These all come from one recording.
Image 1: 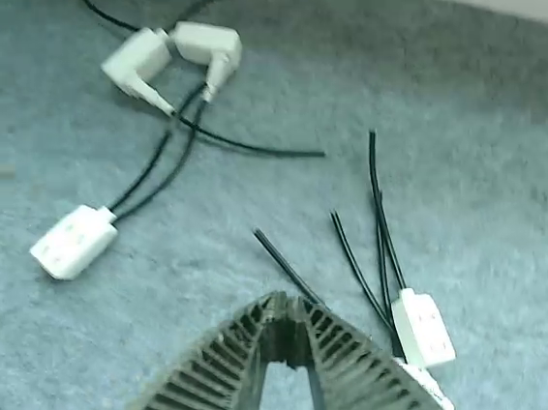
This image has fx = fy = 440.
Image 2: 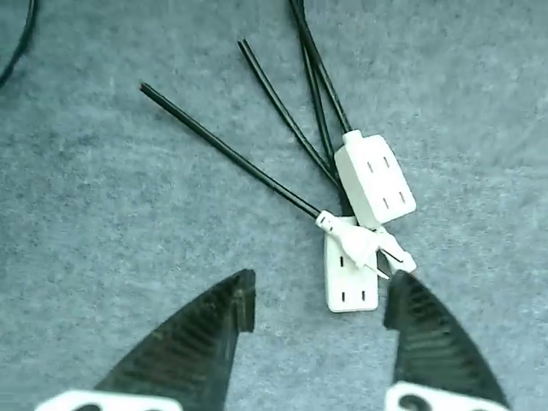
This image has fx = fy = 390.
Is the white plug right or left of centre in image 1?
left
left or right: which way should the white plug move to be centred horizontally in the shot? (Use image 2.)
left
